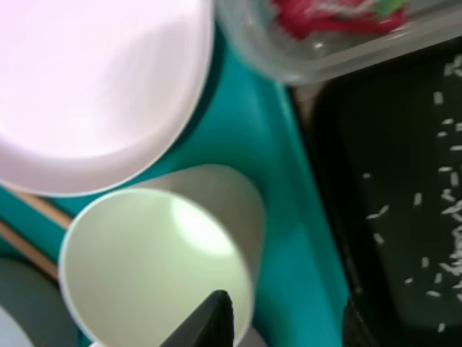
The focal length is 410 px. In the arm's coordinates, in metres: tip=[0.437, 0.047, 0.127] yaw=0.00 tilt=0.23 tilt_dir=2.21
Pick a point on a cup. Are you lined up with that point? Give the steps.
Cup: at (165, 241)
Spot straight below the gripper: (318, 176)
Offset right in the image ≈ -0.074 m
Offset up in the image ≈ -0.031 m
Image right, in the arm's axes = (cos(yaw), sin(yaw)) = (cos(0.00), sin(0.00)) = (1.000, 0.000)
Image up, in the arm's axes = (-sin(yaw), cos(yaw)) = (0.000, 1.000)
Move = offset right × image right + offset up × image up = -0.074 × (1.000, 0.000) + (-0.031) × (0.000, 1.000) = (-0.074, -0.031) m
Target = tip + move = (0.437, 0.047) + (-0.074, -0.031) = (0.363, 0.016) m
Distance to move = √((-0.074)² + (-0.031)²) = 0.080 m
Lined up (within 0.02 m)? 0.080 ≥ 0.02, so no
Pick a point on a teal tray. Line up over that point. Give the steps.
Teal tray: at (241, 134)
Spot straight below the gripper: (318, 176)
Offset right in the image ≈ -0.043 m
Offset up in the image ≈ 0.019 m
Image right, in the arm's axes = (cos(yaw), sin(yaw)) = (cos(0.00), sin(0.00)) = (1.000, 0.000)
Image up, in the arm's axes = (-sin(yaw), cos(yaw)) = (0.000, 1.000)
Move = offset right × image right + offset up × image up = -0.043 × (1.000, 0.000) + 0.019 × (0.000, 1.000) = (-0.043, 0.019) m
Target = tip + move = (0.437, 0.047) + (-0.043, 0.019) = (0.394, 0.066) m
Distance to move = √((-0.043)² + 0.019²) = 0.047 m
Lined up before moving (within 0.02 m)? 0.047 ≥ 0.02, so no
